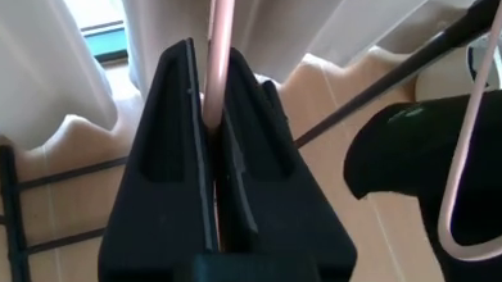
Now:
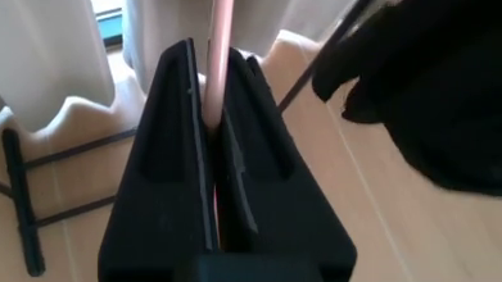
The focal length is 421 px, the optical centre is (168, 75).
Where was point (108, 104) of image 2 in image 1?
[109, 127]
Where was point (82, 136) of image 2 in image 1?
[81, 158]
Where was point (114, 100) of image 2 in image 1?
[117, 122]
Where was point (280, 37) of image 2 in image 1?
[304, 61]
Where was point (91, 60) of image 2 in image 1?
[90, 88]
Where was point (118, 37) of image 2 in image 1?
[121, 53]
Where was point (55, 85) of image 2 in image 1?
[51, 100]
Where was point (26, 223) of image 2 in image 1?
[16, 249]
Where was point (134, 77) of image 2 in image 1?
[139, 96]
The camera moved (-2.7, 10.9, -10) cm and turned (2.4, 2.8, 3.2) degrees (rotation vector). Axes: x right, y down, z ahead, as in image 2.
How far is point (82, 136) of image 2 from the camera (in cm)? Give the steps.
In image 1: (81, 158)
Lens distortion: small
Without the rotation = (81, 158) rotated by (-2.4, -2.8, -3.2) degrees = (64, 183)
Shift in y = 183 - 136 = 47 px
Pixels from centre = 183 - 75 = 108 px
Depth = (focal length × move down - pixels from centre × move ahead) / shift = (421 × 10.9 - 108 × (-10)) / 47 = (4588.9 - (-1080)) / 47 = 5668.9 / 47 = 120.6 cm
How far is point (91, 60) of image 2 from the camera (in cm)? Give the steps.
In image 1: (90, 88)
Lens distortion: small
Without the rotation = (90, 88) rotated by (-2.4, -2.8, -3.2) degrees = (70, 111)
Shift in y = 111 - 60 = 51 px
Pixels from centre = 111 - 75 = 36 px
Depth = (focal length × move down - pixels from centre × move ahead) / shift = (421 × 10.9 - 36 × (-10)) / 51 = (4588.9 - (-360)) / 51 = 4948.9 / 51 = 97.0 cm
